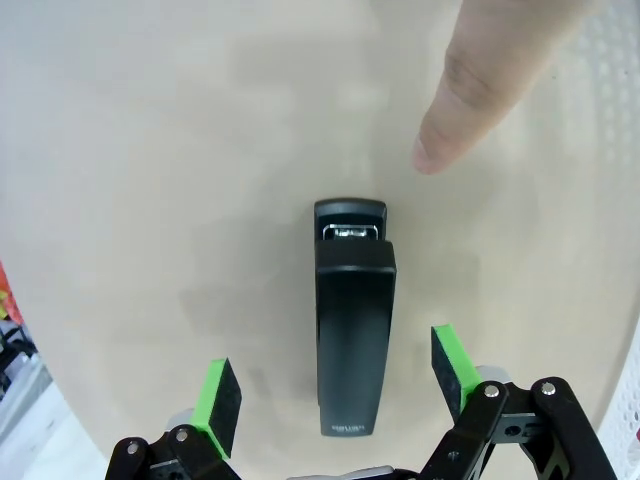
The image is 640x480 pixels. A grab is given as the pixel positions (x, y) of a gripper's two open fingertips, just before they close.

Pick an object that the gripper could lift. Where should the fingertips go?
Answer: [[295, 340], [401, 340]]

